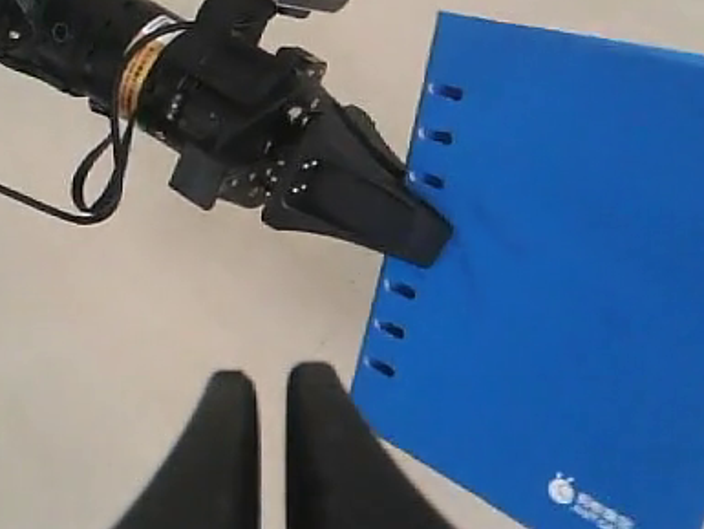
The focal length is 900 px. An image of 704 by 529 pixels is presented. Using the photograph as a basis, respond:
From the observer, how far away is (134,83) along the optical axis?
0.383 m

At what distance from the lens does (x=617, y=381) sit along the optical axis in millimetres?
313

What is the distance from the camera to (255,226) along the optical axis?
2.030ft

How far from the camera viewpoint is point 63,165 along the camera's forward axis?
27.25 inches

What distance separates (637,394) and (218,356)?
1.020 ft

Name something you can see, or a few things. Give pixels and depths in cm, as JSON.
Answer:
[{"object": "binder", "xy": [615, 319], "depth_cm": 31.0}]

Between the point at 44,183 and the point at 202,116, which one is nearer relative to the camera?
the point at 202,116

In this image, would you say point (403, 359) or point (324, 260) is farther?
point (324, 260)

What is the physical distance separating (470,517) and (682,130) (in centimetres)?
26.1

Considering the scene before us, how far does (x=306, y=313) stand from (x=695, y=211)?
315 mm

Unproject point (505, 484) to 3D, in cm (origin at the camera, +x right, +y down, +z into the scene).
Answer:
(5.5, 7.9, 34.5)

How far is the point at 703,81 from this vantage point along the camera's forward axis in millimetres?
280

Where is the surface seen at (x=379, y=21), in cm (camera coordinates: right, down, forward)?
(2.2, -19.4, 71.2)

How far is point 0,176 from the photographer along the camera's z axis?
701 millimetres

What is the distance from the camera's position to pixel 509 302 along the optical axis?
13.13 inches

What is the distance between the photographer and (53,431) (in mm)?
557

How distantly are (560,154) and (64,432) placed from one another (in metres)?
0.374

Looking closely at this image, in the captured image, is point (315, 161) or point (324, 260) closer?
point (315, 161)
